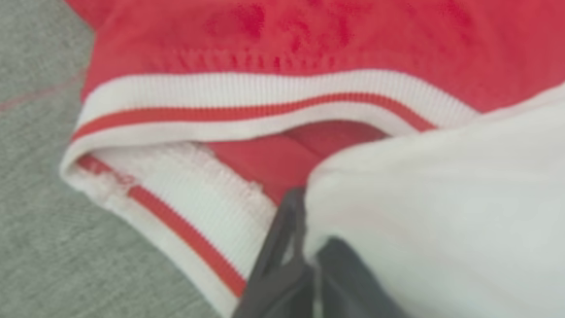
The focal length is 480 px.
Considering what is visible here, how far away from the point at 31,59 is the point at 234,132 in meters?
0.065

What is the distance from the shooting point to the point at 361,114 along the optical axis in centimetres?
9.8

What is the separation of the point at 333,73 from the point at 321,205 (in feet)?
0.094

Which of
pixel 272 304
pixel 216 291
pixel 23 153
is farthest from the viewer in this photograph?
pixel 23 153

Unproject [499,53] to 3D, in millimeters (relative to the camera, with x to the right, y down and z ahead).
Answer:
(47, -23, 98)

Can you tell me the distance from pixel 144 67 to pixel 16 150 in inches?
1.59

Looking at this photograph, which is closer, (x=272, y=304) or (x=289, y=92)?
(x=272, y=304)

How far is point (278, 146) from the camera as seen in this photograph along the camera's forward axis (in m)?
0.101

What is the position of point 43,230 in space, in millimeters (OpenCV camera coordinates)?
(-53, 16, 112)

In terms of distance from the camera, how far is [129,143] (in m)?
0.103

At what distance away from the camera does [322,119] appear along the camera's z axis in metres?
0.100

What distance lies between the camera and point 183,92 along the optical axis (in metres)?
0.103

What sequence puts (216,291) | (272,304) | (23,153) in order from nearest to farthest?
1. (272,304)
2. (216,291)
3. (23,153)

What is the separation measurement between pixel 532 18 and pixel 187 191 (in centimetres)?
8.4

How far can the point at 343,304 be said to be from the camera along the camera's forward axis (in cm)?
7.3

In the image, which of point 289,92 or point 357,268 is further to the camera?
point 289,92

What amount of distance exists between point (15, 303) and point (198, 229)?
0.044 meters

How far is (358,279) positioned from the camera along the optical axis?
0.248ft

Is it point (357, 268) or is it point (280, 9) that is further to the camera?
point (280, 9)

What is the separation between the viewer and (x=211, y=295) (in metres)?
0.096

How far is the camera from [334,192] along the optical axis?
9.5 centimetres

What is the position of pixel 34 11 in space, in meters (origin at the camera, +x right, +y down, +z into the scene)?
(-0.066, -0.040, 0.136)
